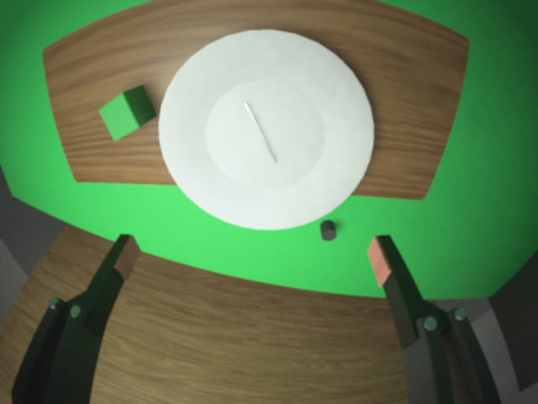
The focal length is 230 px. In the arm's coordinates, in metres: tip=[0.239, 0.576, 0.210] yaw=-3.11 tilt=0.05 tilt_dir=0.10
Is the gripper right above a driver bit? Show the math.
Driver bit: pixel (260, 131)
Spot straight below the gripper: (269, 127)
Gap right in the image ~ -0.008 m
Gap up in the image ~ -0.004 m
Image right, in the arm's axes = (cos(yaw), sin(yaw)) = (cos(-3.11), sin(-3.11)) = (-1.000, -0.032)
Image up, in the arm's axes = (-sin(yaw), cos(yaw)) = (0.032, -1.000)
Move = gap right * image right + gap up * image up = -0.008 * (-1.000, -0.032) + (-0.004) * (0.032, -1.000) = (0.008, 0.004) m
Goal = tip + move = (0.239, 0.576) + (0.008, 0.004) = (0.247, 0.580) m
Length of the move = sqrt(0.008**2 + 0.004**2) = 0.009 m
Lined up (within 0.02 m)? 0.009 < 0.02, so yes
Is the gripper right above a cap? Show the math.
Cap: pixel (328, 230)
Spot straight below the gripper: (269, 127)
Gap right in the image ~ 0.073 m
Gap up in the image ~ -0.124 m
Image right, in the arm's axes = (cos(yaw), sin(yaw)) = (cos(-3.11), sin(-3.11)) = (-1.000, -0.032)
Image up, in the arm's axes = (-sin(yaw), cos(yaw)) = (0.032, -1.000)
Move = gap right * image right + gap up * image up = 0.073 * (-1.000, -0.032) + (-0.124) * (0.032, -1.000) = (-0.077, 0.122) m
Goal = tip + move = (0.239, 0.576) + (-0.077, 0.122) = (0.162, 0.698) m
Length of the move = sqrt((-0.077)**2 + 0.122**2) = 0.144 m
Lined up (within 0.02 m)? 0.144 >= 0.02, so no
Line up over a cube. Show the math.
Cube: pixel (128, 112)
Spot straight below the gripper: (269, 127)
Gap right in the image ~ -0.129 m
Gap up in the image ~ 0.036 m
Image right, in the arm's axes = (cos(yaw), sin(yaw)) = (cos(-3.11), sin(-3.11)) = (-1.000, -0.032)
Image up, in the arm's axes = (-sin(yaw), cos(yaw)) = (0.032, -1.000)
Move = gap right * image right + gap up * image up = -0.129 * (-1.000, -0.032) + 0.036 * (0.032, -1.000) = (0.130, -0.032) m
Goal = tip + move = (0.239, 0.576) + (0.130, -0.032) = (0.369, 0.544) m
Length of the move = sqrt(0.130**2 + (-0.032)**2) = 0.134 m
Lined up already (within 0.02 m)? 0.134 >= 0.02, so no
